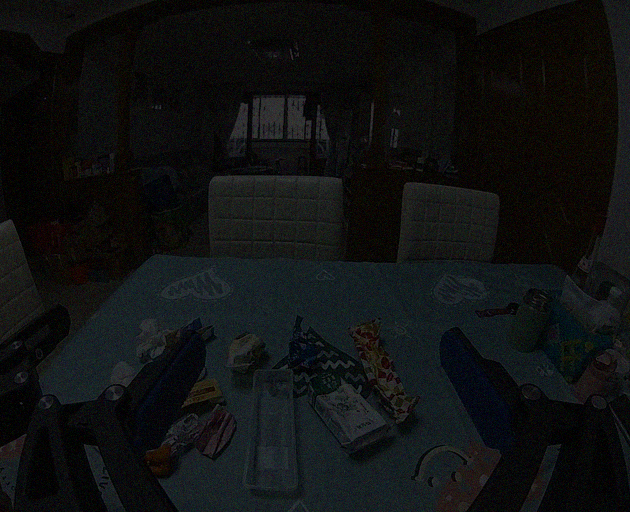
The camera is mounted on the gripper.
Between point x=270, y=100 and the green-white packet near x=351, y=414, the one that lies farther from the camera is point x=270, y=100.
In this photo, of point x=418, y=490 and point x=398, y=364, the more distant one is point x=398, y=364.
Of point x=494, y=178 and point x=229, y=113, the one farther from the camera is point x=229, y=113.
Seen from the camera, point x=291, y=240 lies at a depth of 828 mm.
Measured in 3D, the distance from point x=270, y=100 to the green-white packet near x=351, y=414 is 5401 mm.
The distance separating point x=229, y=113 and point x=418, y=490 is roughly 5851 mm.
